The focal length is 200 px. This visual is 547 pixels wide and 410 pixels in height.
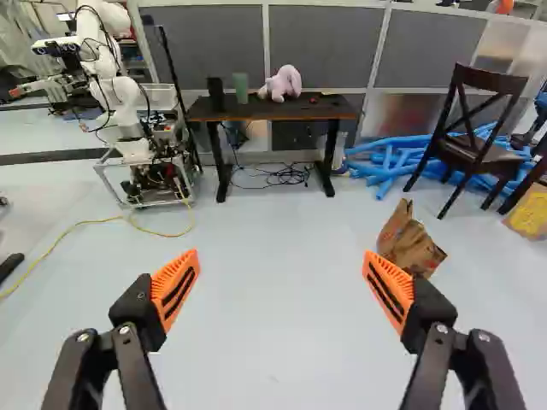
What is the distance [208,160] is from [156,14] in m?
1.111

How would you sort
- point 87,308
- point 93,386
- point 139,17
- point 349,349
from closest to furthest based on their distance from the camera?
1. point 93,386
2. point 349,349
3. point 87,308
4. point 139,17

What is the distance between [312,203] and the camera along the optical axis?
1.631 meters

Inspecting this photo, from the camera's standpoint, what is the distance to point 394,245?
112.1 centimetres

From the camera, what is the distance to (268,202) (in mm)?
1650

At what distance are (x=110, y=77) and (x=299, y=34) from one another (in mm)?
1250

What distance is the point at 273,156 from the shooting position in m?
2.100

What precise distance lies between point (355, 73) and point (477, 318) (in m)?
1.833

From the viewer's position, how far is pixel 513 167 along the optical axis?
4.386ft

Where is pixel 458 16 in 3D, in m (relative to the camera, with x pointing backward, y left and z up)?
(-1.473, -1.367, 1.509)

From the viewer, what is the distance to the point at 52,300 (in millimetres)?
1019

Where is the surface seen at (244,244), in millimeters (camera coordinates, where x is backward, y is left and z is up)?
(-1314, 237, -206)

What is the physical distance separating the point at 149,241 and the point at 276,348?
103.1cm

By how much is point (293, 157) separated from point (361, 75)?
0.900 metres

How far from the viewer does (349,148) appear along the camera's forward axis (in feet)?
6.983

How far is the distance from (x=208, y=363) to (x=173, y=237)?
0.813 meters

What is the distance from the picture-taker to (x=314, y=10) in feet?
4.503

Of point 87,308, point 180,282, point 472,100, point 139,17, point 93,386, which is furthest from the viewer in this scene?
point 472,100

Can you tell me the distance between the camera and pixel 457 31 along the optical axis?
154.7 centimetres

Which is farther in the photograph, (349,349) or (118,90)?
(118,90)

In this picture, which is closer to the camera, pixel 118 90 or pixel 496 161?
pixel 118 90

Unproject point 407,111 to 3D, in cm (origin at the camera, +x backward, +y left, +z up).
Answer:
(-194.5, -121.8, 97.6)

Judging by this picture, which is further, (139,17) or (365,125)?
(365,125)
